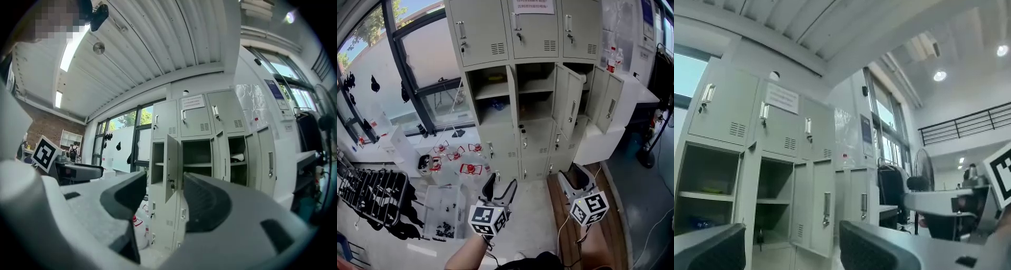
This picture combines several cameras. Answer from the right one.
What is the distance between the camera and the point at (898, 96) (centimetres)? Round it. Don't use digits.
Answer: six hundred one centimetres
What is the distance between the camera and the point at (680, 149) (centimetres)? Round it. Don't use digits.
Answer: thirty-three centimetres
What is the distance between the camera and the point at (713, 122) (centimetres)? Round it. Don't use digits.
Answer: forty-six centimetres
